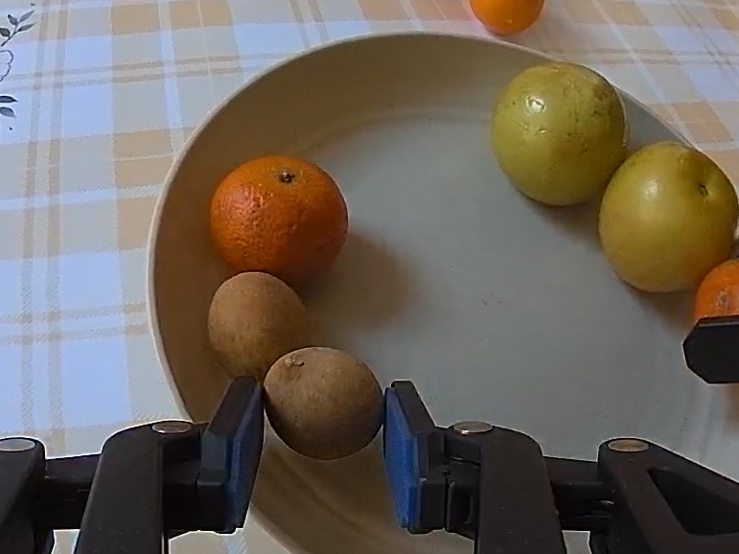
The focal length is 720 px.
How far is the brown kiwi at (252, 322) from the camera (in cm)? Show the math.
Physical span ≈ 2.5 cm
Opposite edges: (212, 350), (295, 294)
Span in pixels = √((295 - 212)² + (350 - 294)²) = 100 px
Distance from the camera = focal length × physical span / span in pixels = 720 × 2.5 / 100 = 18.0 cm
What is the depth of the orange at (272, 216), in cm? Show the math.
Physical span ≈ 3.8 cm
Opposite edges: (209, 202), (347, 233)
Span in pixels = √((347 - 209)² + (233 - 202)²) = 141 px
Distance from the camera = focal length × physical span / span in pixels = 720 × 3.8 / 141 = 19.4 cm
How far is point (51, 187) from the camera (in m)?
0.223
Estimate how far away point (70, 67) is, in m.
0.257
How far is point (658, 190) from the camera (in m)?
0.197
